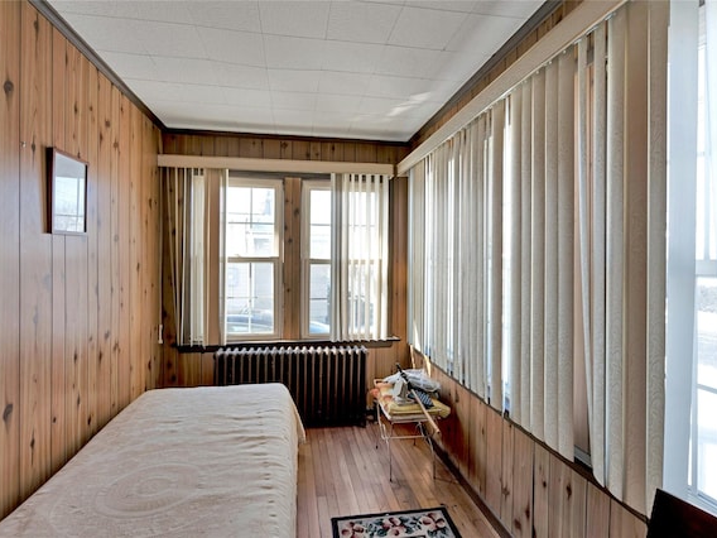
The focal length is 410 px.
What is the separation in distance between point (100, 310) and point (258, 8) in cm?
189

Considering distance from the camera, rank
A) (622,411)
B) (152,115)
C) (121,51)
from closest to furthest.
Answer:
(622,411)
(121,51)
(152,115)

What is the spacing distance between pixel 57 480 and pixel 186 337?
6.31ft

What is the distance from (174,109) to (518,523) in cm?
351

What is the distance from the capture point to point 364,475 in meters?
2.80

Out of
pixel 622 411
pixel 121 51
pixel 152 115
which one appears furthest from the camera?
pixel 152 115

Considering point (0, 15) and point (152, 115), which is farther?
point (152, 115)

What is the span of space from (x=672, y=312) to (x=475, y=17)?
4.98 ft

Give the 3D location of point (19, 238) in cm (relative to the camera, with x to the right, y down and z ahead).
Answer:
(-140, -13, 168)

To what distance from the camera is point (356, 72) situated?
2.45 meters

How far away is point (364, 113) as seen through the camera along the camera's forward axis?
3127 mm

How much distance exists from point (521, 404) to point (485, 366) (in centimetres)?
41

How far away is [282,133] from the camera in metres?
3.65

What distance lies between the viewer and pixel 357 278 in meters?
3.77

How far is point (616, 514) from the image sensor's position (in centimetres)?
144

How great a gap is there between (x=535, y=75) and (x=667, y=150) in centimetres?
82

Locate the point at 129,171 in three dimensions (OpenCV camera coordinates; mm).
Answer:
(-1619, -691, 2872)

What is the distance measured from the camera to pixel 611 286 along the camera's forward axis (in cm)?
138

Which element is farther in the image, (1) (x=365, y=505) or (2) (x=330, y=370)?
(2) (x=330, y=370)

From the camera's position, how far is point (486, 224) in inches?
91.1

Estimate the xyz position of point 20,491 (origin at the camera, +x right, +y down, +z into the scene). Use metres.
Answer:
(-1.41, 0.93, 1.70)

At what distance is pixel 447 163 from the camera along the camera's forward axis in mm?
2897

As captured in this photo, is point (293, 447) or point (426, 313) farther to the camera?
point (426, 313)
